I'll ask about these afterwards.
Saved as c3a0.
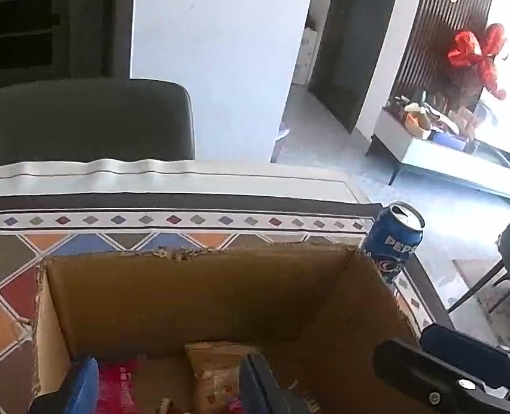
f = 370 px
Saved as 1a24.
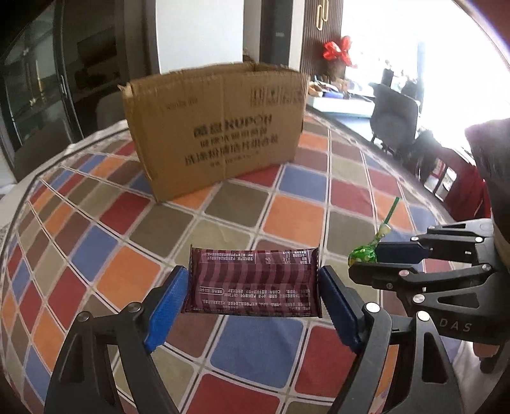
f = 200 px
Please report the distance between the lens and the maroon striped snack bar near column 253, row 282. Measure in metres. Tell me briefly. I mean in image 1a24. 0.11 m, roughly.
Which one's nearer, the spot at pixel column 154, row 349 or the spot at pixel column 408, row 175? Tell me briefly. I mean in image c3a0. The closer one is the spot at pixel column 154, row 349.
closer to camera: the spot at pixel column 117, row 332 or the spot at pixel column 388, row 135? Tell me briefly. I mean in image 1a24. the spot at pixel column 117, row 332
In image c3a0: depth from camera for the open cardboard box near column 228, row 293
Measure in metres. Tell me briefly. I'd estimate 0.26 m.
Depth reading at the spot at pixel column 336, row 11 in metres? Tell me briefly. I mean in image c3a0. Somewhere near 3.02 m.
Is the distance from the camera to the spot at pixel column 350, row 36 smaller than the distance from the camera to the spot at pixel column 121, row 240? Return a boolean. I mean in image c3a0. False
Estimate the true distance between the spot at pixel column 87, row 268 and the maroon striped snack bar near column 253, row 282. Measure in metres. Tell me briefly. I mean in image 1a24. Estimated: 0.21 m.
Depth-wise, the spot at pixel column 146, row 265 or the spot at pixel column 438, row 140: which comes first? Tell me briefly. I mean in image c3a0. The spot at pixel column 146, row 265, by the look of it.
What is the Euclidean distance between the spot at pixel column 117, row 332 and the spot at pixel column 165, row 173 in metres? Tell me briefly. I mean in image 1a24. Approximately 0.19 m.
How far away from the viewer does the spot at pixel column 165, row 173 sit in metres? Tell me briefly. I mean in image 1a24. It's 0.21 m away.
